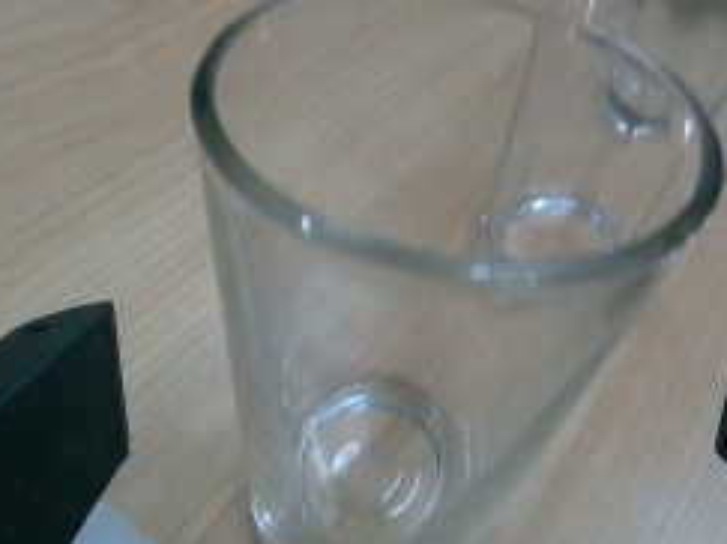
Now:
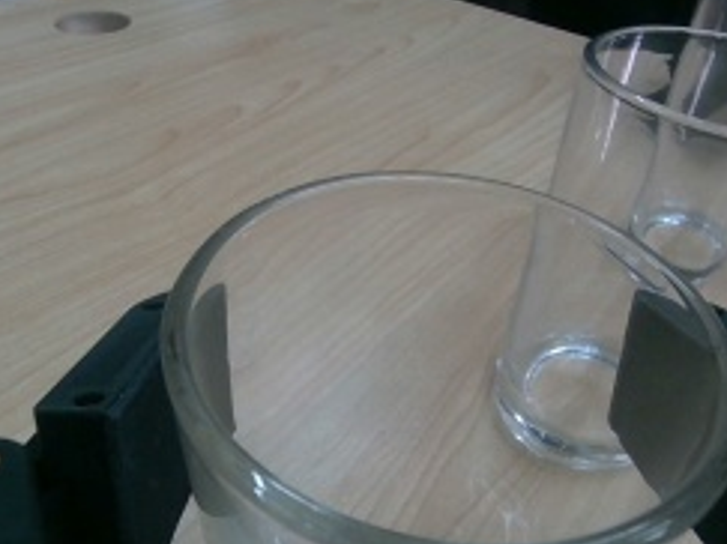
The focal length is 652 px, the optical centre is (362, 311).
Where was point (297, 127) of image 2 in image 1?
out of view
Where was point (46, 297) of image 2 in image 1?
[32, 157]
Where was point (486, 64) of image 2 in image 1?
out of view
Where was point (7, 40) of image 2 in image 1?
out of view
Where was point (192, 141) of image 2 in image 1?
[168, 2]
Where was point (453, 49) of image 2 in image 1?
out of view
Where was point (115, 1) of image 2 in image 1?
out of view
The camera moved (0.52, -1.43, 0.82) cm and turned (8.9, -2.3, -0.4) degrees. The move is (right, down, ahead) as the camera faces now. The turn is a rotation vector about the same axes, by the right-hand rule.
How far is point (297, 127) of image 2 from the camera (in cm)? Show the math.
Match in image 1: out of view, so can't triangulate
Estimated depth: about 34.1 cm
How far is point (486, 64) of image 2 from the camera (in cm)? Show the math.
Match in image 1: out of view, so can't triangulate
Estimated depth: about 42.4 cm
